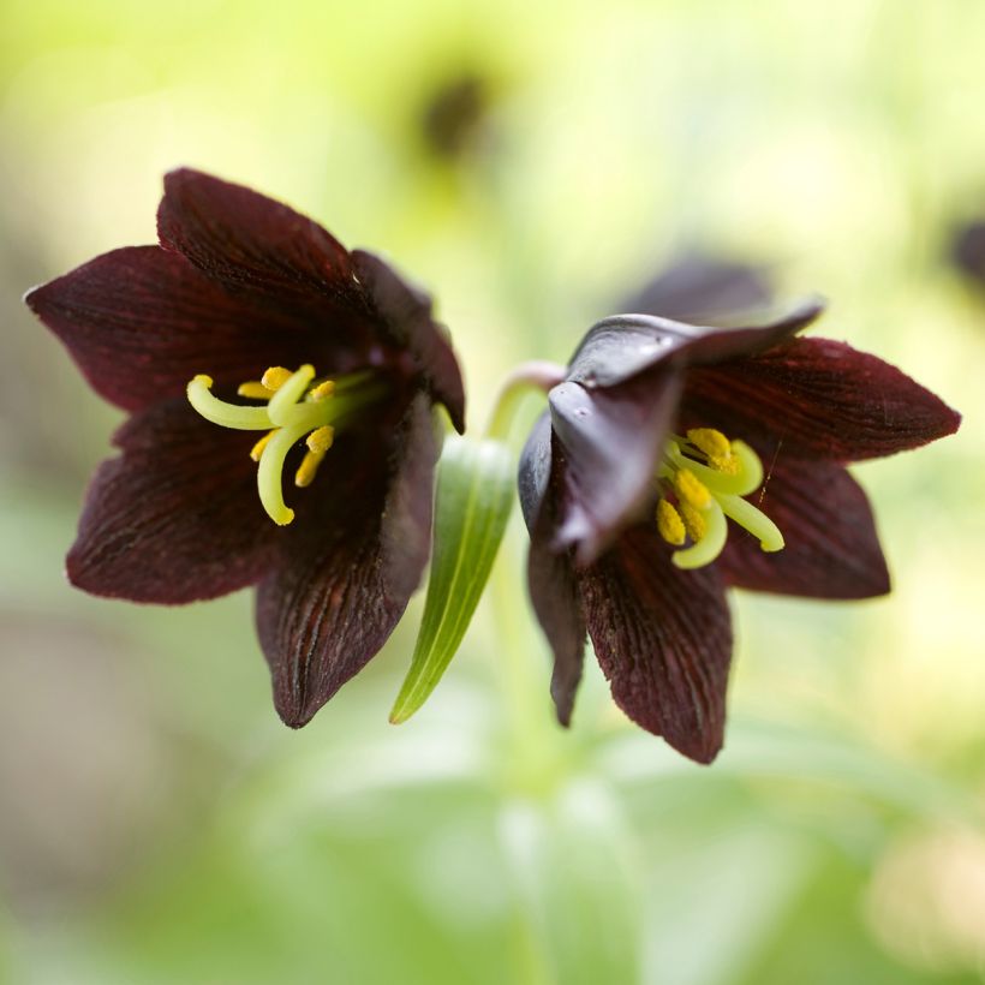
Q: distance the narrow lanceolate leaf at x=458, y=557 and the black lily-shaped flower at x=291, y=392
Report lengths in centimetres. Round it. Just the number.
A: 2
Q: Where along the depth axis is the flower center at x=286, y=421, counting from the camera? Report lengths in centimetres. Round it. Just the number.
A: 13
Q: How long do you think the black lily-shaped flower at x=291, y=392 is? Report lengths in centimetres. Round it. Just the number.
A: 4
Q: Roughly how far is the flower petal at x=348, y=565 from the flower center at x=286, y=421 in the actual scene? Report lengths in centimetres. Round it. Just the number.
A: 1
